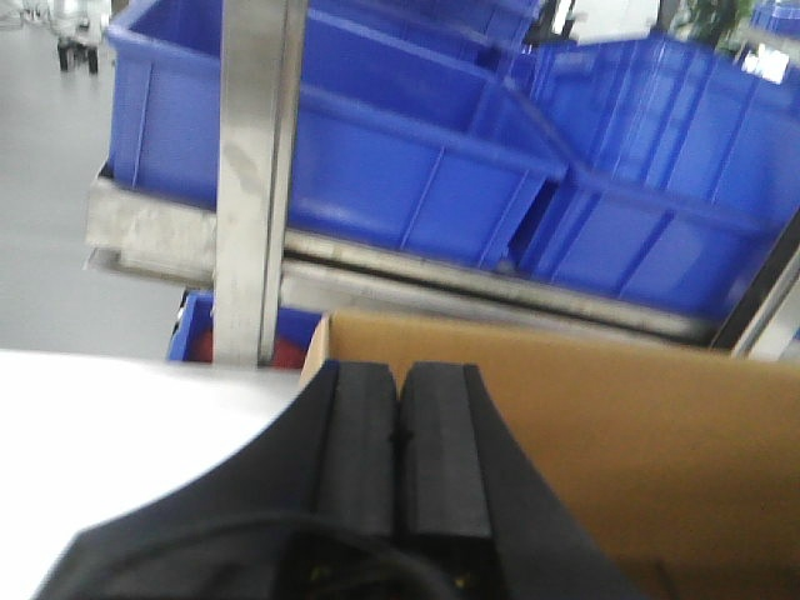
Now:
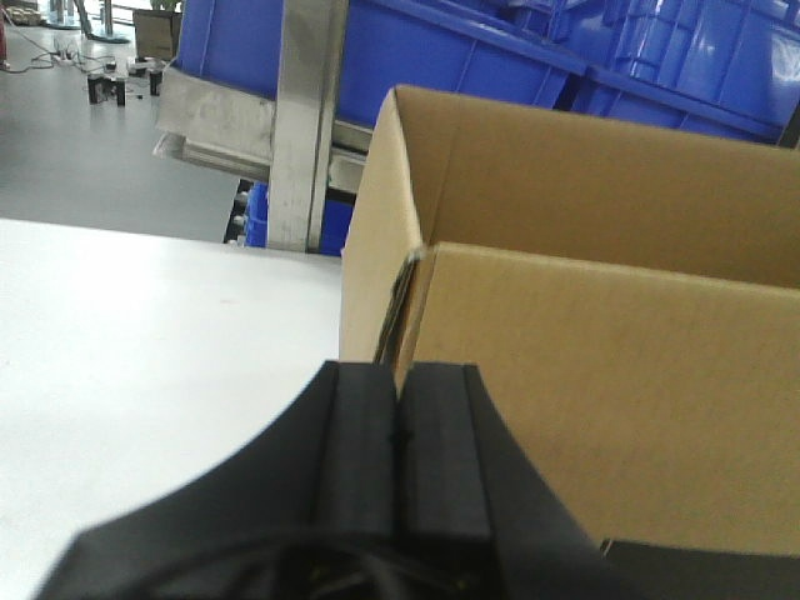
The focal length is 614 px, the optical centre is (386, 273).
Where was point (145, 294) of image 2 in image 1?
[66, 452]
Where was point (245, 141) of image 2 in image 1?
[187, 254]
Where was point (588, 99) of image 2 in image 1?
[566, 201]
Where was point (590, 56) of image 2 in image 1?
[574, 137]
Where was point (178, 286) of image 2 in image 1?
[105, 436]
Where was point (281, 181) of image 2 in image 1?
[226, 306]
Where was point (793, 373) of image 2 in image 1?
out of view
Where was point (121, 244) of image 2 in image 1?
[46, 372]
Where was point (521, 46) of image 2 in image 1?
[496, 153]
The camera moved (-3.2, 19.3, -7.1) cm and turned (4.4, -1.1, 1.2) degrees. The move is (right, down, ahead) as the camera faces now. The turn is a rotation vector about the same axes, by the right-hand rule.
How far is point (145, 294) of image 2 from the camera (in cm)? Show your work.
In image 1: (66, 452)
Lens distortion: small
Without the rotation = (66, 452) rotated by (-4.4, 1.1, -1.2) degrees = (77, 509)
Shift in y = 509 - 294 = 215 px
Pixels from centre = 509 - 273 = 236 px
Depth = (focal length * move down - pixels from centre * move ahead) / shift = (614 * 19.3 - 236 * (-7.1)) / 215 = (11850.2 - (-1675.6)) / 215 = 13525.8 / 215 = 62.9 cm
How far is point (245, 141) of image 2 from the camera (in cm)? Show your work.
In image 1: (187, 254)
Lens distortion: small
Without the rotation = (187, 254) rotated by (-4.4, 1.1, -1.2) degrees = (200, 305)
Shift in y = 305 - 141 = 164 px
Pixels from centre = 305 - 273 = 32 px
Depth = (focal length * move down - pixels from centre * move ahead) / shift = (614 * 19.3 - 32 * (-7.1)) / 164 = (11850.2 - (-227.2)) / 164 = 12077.4 / 164 = 73.6 cm
